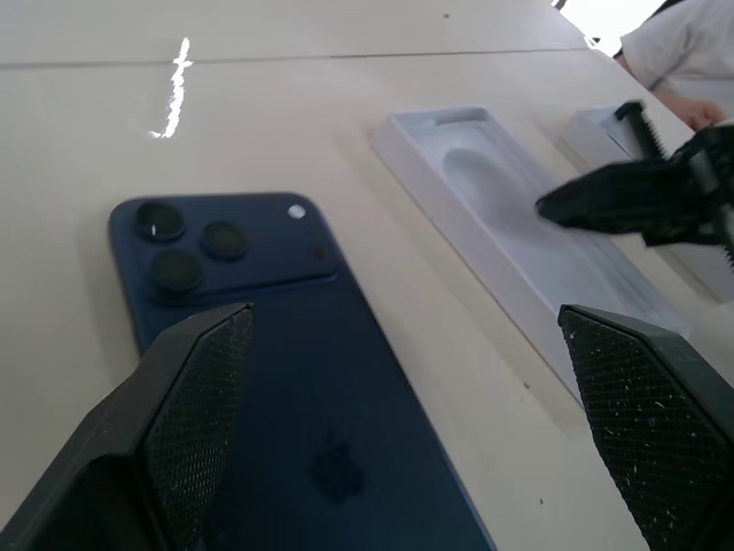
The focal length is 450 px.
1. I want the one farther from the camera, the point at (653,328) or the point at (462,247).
point at (462,247)
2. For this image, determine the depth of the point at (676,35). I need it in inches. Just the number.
33.1
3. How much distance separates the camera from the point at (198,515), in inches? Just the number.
2.8
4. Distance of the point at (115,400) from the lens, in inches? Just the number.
2.5
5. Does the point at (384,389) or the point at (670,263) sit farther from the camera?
point at (670,263)
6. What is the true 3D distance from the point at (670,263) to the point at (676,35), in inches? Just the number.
29.3
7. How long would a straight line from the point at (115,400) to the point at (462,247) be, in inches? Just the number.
7.6
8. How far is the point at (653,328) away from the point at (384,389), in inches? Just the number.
4.0
